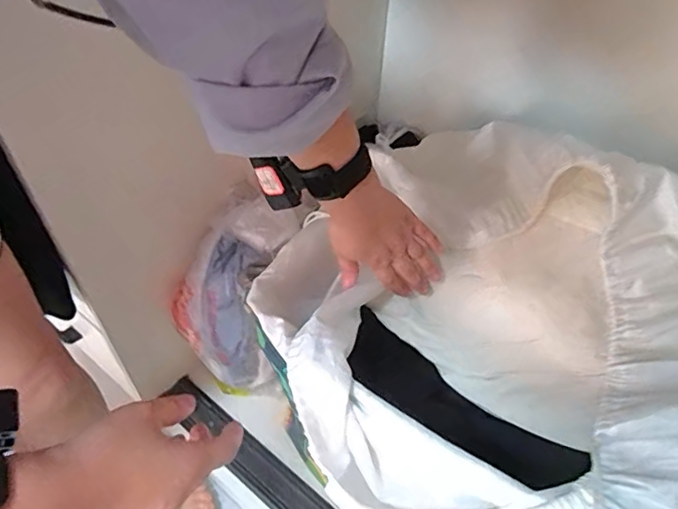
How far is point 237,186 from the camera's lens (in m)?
0.803

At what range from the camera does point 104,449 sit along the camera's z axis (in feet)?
0.973

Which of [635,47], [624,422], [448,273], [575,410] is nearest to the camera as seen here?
[624,422]

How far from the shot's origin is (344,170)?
0.439 meters

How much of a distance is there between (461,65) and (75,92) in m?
0.576

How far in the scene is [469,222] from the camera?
61.5cm

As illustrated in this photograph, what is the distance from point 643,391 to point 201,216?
23.34 inches

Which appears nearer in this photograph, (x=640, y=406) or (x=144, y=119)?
(x=640, y=406)

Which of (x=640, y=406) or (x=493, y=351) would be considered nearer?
(x=640, y=406)

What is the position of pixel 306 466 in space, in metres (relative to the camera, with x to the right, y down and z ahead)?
(-0.051, 0.340, 0.869)

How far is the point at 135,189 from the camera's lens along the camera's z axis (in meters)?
0.767

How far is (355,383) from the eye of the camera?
0.502 meters

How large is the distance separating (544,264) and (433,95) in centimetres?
46.0

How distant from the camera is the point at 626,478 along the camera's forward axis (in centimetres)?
44.4

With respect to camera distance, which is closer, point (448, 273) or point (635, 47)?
point (448, 273)

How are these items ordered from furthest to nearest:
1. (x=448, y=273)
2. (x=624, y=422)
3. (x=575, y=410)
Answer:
1. (x=448, y=273)
2. (x=575, y=410)
3. (x=624, y=422)

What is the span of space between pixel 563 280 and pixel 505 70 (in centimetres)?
41.6

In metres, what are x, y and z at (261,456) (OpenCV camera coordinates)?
(-0.125, 0.327, 0.884)

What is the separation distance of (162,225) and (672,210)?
633 millimetres

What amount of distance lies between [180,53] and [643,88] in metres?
0.678

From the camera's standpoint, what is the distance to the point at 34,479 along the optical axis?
266mm

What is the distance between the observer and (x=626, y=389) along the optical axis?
1.725ft

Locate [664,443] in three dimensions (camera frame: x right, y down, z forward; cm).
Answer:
(28.2, 16.4, 45.7)
